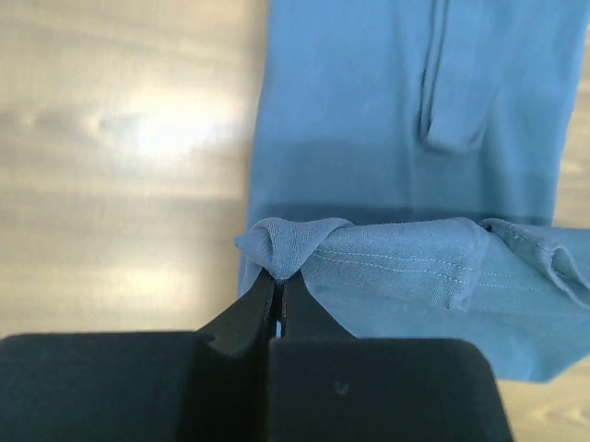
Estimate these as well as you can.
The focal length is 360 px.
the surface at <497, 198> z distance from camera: 25.5 centimetres.
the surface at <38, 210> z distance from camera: 22.3 centimetres.
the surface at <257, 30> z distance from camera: 22.1 centimetres.
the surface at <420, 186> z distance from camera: 24.9 centimetres.
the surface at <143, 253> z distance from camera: 23.7 centimetres.
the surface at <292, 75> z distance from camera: 22.2 centimetres.
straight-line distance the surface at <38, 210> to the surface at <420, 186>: 24.9 centimetres.
